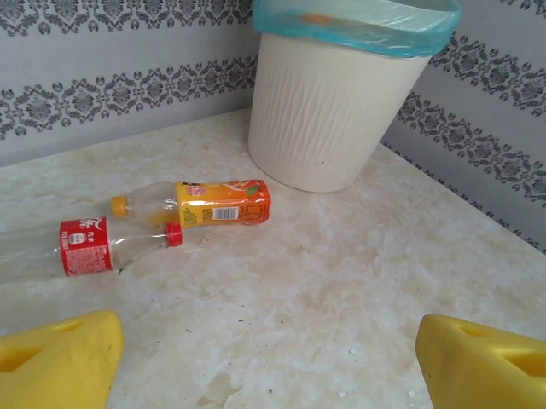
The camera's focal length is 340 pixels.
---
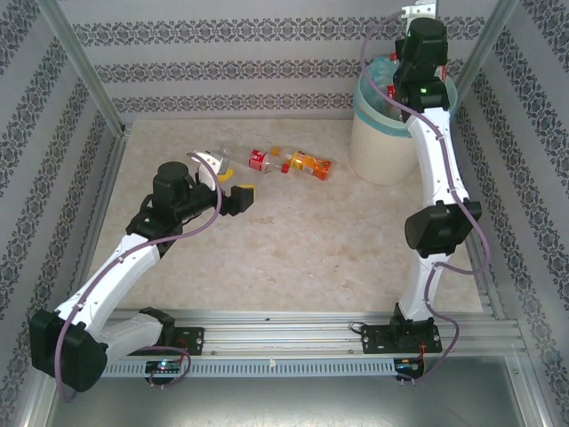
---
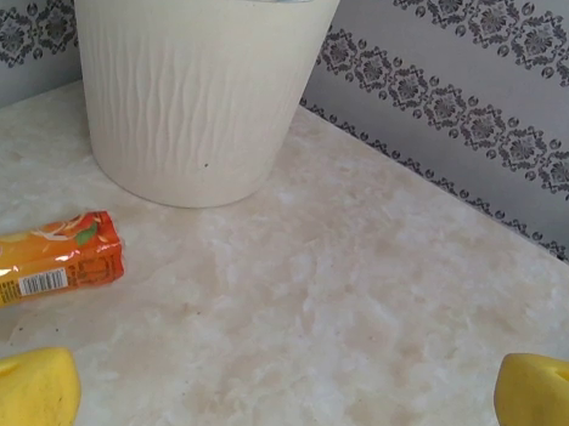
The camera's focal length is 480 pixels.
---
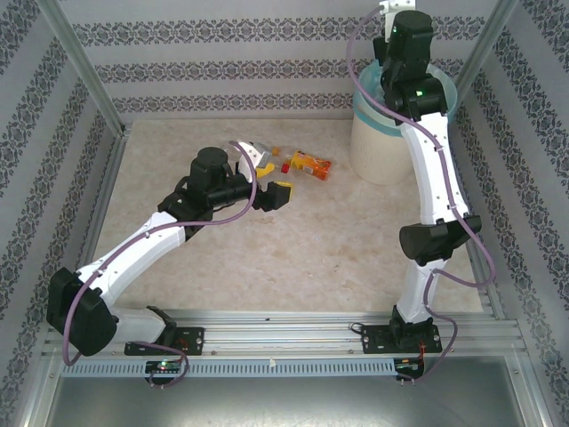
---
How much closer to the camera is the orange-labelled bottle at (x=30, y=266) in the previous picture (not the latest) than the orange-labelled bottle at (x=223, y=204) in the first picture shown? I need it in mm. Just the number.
74
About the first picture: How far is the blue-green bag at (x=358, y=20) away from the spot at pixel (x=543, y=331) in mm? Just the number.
487
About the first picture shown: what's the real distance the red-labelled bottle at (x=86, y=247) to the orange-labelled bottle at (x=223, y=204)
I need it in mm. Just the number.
166
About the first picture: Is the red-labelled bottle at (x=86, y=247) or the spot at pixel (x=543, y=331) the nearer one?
red-labelled bottle at (x=86, y=247)
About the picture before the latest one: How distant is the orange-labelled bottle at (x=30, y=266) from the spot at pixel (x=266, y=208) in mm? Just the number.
256
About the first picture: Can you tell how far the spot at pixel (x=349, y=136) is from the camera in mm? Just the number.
491
